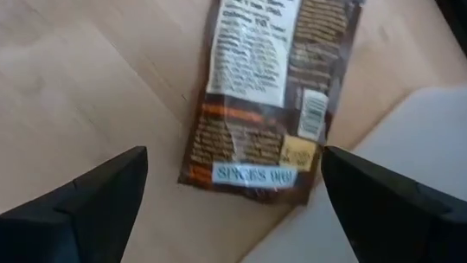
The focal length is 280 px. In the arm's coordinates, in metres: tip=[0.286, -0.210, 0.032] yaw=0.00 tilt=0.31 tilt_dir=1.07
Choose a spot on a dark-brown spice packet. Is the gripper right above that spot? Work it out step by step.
Dark-brown spice packet: pixel (269, 81)
Where the gripper would land: (218, 138)
Error right in the picture ≈ 0.028 m
Error up in the picture ≈ 0.029 m
Picture right, in the arm's axes = (cos(yaw), sin(yaw)) = (cos(0.00), sin(0.00)) = (1.000, 0.000)
Picture up, in the arm's axes = (-sin(yaw), cos(yaw)) = (0.000, 1.000)
Move = error right * picture right + error up * picture up = 0.028 * (1.000, 0.000) + 0.029 * (0.000, 1.000) = (0.028, 0.029) m
Target = tip + move = (0.286, -0.210) + (0.028, 0.029) = (0.314, -0.181) m
Length of the move = sqrt(0.028^2 + 0.029^2) = 0.040 m
Lined up (within 0.02 m)? 0.040 >= 0.02, so no
